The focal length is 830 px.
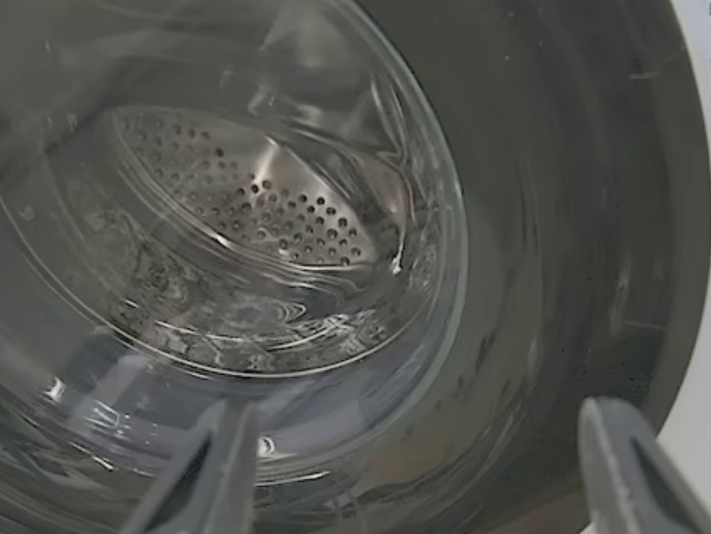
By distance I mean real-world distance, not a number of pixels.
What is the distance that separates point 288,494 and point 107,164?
0.20 metres

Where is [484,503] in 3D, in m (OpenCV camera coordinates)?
(0.066, 0.121, 0.413)

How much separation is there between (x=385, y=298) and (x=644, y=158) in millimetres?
184

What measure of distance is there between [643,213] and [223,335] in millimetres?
266

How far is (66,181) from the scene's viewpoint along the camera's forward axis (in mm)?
464

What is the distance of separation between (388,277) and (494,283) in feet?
0.30

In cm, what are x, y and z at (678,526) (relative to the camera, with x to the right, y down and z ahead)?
(3.5, 2.8, 8.6)

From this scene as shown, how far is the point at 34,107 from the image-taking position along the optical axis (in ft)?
1.45

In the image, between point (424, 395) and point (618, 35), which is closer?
point (618, 35)

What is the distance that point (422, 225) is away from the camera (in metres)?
0.42

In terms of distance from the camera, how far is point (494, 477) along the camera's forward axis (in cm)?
40.7

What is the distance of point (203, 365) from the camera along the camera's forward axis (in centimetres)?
50.3

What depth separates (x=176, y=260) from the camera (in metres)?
0.48

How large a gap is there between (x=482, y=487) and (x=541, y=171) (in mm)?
169

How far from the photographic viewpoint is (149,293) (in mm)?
491

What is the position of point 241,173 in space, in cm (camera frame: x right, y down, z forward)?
(-5.9, -4.8, 44.6)

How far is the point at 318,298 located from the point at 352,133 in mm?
102

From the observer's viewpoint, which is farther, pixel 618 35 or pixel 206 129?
pixel 206 129

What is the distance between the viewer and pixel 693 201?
0.31 meters

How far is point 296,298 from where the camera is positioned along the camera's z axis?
478 mm
